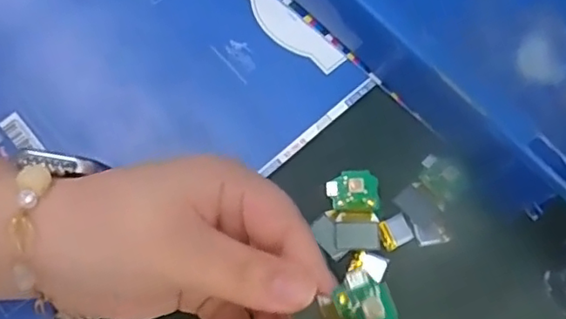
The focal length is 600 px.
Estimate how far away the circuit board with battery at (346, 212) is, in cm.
29.9
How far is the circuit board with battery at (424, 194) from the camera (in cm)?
30.4
